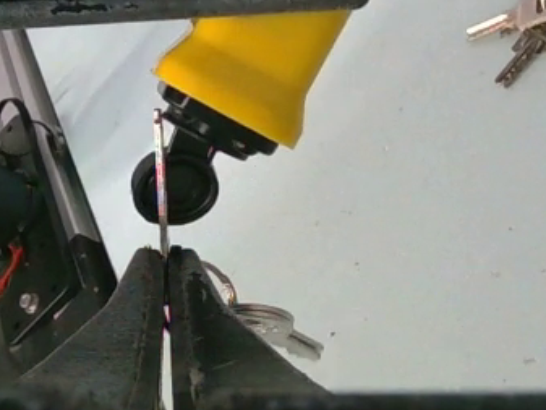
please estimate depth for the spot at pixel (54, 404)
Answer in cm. 3 centimetres
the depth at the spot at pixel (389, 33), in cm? 37 centimetres
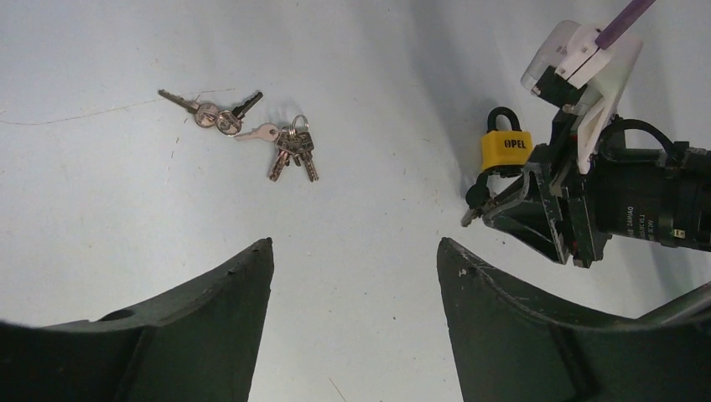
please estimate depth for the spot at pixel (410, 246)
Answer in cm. 32 centimetres
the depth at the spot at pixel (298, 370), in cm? 27 centimetres
